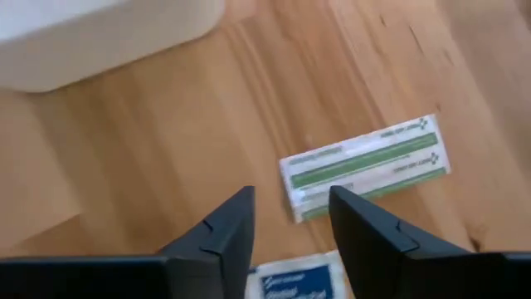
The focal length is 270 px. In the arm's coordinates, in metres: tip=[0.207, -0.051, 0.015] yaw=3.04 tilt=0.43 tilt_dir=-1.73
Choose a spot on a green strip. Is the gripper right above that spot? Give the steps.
Green strip: at (362, 164)
Spot straight below the gripper: (286, 190)
Error right in the picture ≈ 0.042 m
Error up in the picture ≈ 0.014 m
Picture right, in the arm's axes = (cos(yaw), sin(yaw)) = (cos(3.04), sin(3.04)) = (-0.995, 0.101)
Picture up, in the arm's axes = (-sin(yaw), cos(yaw)) = (-0.101, -0.995)
Move = error right · picture right + error up · picture up = 0.042 · (-0.995, 0.101) + 0.014 · (-0.101, -0.995) = (-0.043, -0.010) m
New position = tip + move = (0.207, -0.051) + (-0.043, -0.010) = (0.164, -0.061) m
Length of the move = √((-0.043)² + (-0.010)²) = 0.044 m
Lined up (within 0.02 m)? 0.044 ≥ 0.02, so no
